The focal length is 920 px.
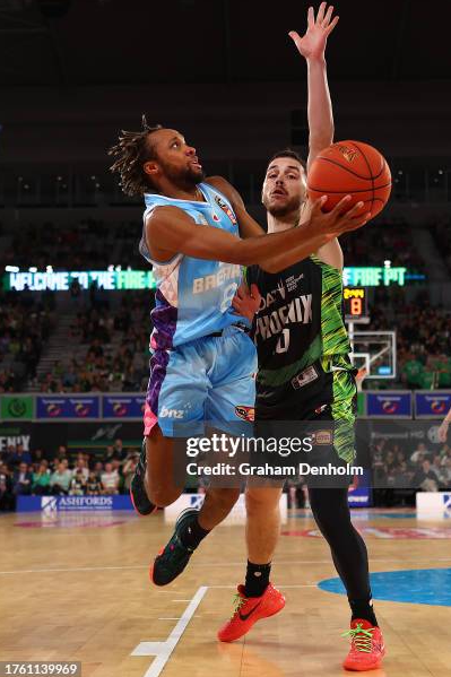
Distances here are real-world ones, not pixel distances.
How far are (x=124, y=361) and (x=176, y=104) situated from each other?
38.3 ft

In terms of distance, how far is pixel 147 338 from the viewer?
96.4 feet

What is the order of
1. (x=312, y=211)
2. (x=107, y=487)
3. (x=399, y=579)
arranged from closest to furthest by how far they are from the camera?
(x=312, y=211) < (x=399, y=579) < (x=107, y=487)

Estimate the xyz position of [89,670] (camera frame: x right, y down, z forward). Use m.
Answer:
(-0.62, 1.52, 4.23)

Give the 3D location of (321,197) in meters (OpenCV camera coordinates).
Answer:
(0.41, -0.61, 3.98)

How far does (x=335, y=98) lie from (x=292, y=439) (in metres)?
31.2

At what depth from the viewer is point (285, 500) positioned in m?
20.2

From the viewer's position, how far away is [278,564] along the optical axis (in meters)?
9.46

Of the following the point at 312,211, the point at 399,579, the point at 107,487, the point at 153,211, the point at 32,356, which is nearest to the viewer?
the point at 312,211

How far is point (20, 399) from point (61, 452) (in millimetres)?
1953

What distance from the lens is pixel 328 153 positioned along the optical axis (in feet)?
14.2

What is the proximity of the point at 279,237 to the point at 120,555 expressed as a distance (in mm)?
7718

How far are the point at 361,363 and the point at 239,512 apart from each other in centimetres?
423

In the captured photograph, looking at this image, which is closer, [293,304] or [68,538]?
[293,304]

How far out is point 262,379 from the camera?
516cm

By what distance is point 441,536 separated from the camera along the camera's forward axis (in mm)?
13262

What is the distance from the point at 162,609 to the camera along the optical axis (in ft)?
20.9

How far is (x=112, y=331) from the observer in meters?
30.9

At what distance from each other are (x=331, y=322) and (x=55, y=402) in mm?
19213

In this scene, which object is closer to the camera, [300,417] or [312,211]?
[312,211]

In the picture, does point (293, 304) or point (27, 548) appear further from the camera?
point (27, 548)

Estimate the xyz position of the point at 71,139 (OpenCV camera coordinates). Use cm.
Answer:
(-600, -776, 3607)

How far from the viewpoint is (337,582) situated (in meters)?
7.86
